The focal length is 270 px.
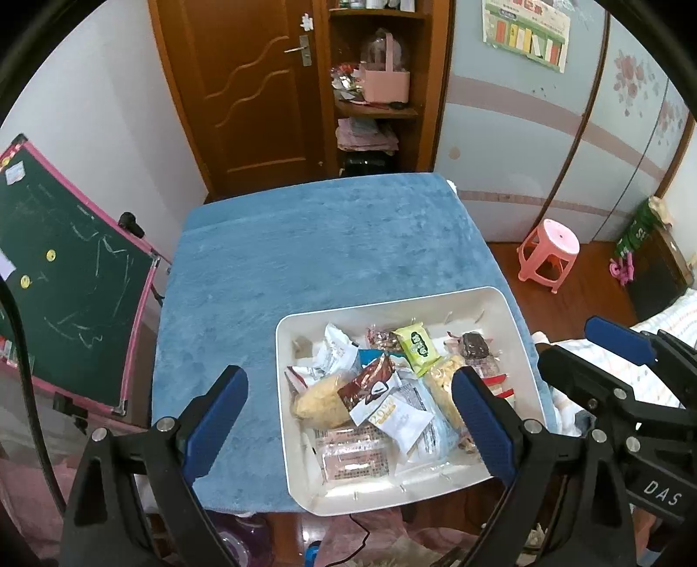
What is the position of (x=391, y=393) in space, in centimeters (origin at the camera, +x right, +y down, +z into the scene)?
(5.6, 12.2, 31.9)

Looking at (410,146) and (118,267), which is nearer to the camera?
(118,267)

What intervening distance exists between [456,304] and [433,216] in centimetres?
25.3

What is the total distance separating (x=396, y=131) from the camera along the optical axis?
1.094 m

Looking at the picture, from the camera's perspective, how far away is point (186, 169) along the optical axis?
4.184ft

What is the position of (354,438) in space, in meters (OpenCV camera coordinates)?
(0.009, 0.170, 0.290)

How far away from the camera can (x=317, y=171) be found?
1600mm

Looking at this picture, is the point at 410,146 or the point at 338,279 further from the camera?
the point at 410,146

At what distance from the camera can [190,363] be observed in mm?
381

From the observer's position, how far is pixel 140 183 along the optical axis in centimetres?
88.3

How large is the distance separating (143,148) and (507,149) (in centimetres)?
164.4

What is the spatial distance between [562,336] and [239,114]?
2141 millimetres

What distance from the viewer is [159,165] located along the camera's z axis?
3.313ft

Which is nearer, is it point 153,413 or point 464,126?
point 153,413

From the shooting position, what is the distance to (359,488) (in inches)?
11.24

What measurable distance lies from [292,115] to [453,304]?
1.449 meters

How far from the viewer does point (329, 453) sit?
280 mm
